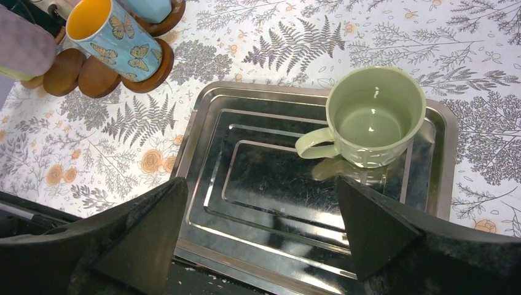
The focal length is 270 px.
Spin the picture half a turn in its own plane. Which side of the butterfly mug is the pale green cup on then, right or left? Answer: Left
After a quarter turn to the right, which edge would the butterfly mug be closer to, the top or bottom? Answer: Top
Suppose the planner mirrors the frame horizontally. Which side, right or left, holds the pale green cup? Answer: Left
